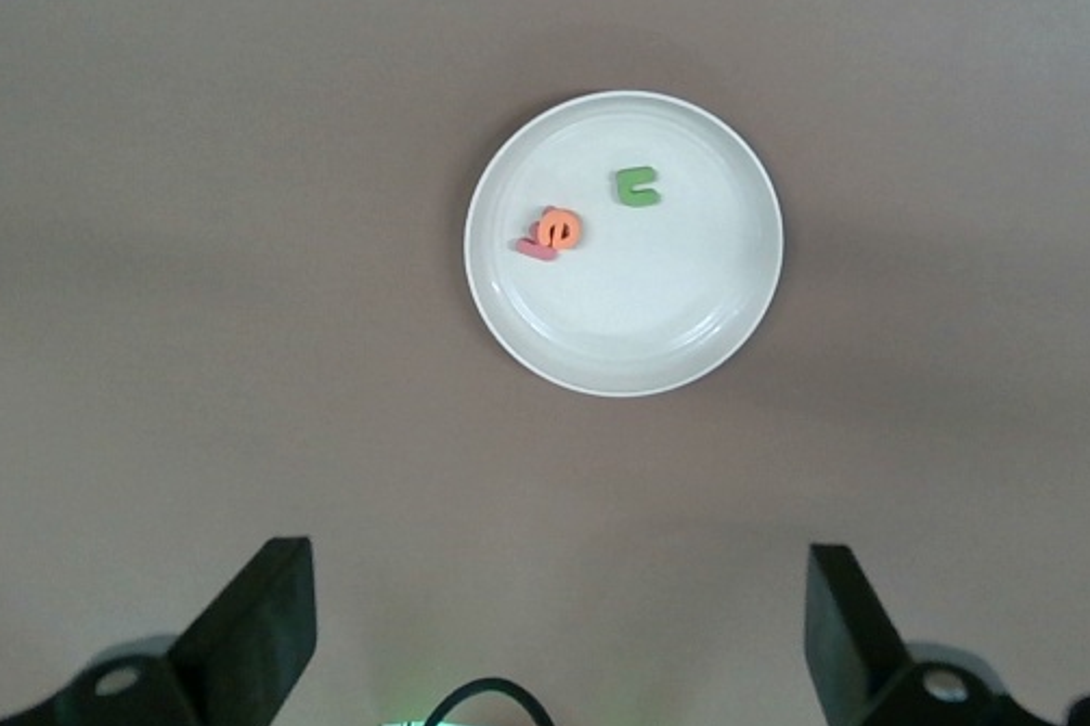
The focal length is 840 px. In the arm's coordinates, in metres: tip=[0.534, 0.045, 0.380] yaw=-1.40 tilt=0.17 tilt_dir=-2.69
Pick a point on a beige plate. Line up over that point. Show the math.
Beige plate: pixel (640, 306)
Where the gripper would land: (570, 187)
Gap right in the image ≈ 0.044 m
Gap up in the image ≈ -0.082 m
Image right, in the arm's axes = (cos(yaw), sin(yaw)) = (cos(-1.40), sin(-1.40)) = (0.170, -0.985)
Image up, in the arm's axes = (-sin(yaw), cos(yaw)) = (0.985, 0.170)
Move = gap right × image right + gap up × image up = 0.044 × (0.170, -0.985) + (-0.082) × (0.985, 0.170) = (-0.073, -0.057) m
Goal = tip + move = (0.534, 0.045) + (-0.073, -0.057) = (0.461, -0.012) m
Length of the move = √((-0.073)² + (-0.057)²) = 0.093 m
Lined up before the move (within 0.02 m)? 0.093 ≥ 0.02, so no
